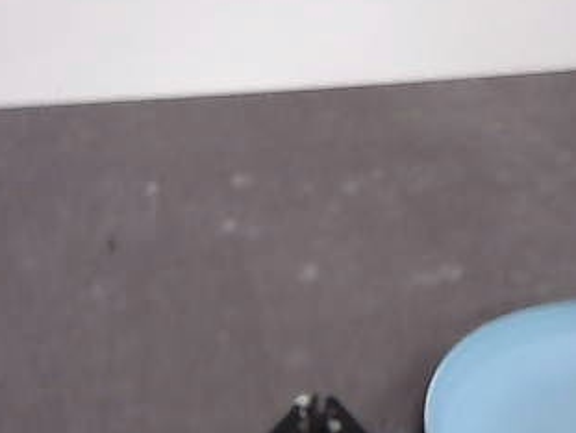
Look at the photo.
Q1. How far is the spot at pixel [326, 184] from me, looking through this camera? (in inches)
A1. approx. 24.8 inches

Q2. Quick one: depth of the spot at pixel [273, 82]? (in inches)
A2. approx. 32.4 inches

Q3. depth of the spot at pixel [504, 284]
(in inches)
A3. approx. 19.7 inches

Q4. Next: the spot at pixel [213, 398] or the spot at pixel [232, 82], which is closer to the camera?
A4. the spot at pixel [213, 398]

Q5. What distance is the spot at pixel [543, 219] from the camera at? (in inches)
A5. approx. 22.6 inches

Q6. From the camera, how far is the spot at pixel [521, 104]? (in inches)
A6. approx. 30.6 inches

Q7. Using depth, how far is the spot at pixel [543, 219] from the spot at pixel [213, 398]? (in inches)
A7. approx. 11.2 inches

